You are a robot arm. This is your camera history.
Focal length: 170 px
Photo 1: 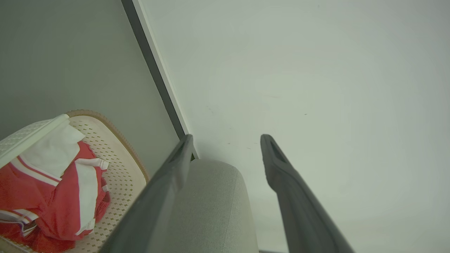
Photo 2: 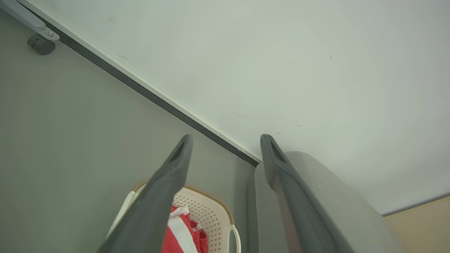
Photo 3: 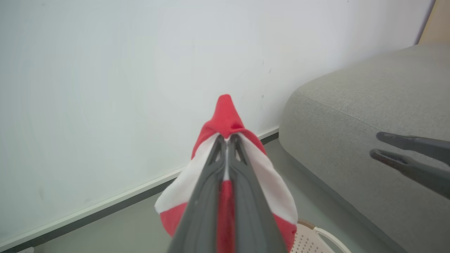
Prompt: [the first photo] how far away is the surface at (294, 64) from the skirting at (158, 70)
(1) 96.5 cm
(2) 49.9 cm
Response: (2)

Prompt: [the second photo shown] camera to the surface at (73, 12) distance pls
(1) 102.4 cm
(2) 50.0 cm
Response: (2)

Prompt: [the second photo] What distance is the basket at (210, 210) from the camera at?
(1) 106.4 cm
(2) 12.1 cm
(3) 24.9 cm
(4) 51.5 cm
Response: (4)

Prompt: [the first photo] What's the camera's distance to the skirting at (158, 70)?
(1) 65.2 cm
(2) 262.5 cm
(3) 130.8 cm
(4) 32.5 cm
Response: (1)

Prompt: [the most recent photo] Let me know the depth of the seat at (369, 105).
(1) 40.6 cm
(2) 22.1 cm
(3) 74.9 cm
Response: (1)

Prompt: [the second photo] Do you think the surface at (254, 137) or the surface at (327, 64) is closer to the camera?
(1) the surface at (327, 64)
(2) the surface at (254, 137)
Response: (1)

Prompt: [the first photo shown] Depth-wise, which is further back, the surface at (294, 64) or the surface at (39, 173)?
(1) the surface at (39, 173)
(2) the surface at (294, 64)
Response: (2)

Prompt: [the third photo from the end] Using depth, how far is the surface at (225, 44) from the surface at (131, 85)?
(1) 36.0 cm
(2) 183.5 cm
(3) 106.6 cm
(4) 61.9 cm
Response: (1)

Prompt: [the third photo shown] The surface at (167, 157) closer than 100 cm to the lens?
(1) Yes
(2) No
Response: (1)

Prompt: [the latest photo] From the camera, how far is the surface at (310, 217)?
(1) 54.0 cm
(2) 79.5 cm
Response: (1)

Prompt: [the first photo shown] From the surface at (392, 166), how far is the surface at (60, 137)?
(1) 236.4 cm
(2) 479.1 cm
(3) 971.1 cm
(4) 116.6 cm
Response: (4)

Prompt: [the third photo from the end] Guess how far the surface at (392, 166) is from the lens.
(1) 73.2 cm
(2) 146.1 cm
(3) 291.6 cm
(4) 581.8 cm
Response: (1)

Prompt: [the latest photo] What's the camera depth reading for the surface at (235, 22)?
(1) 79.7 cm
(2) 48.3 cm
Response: (2)

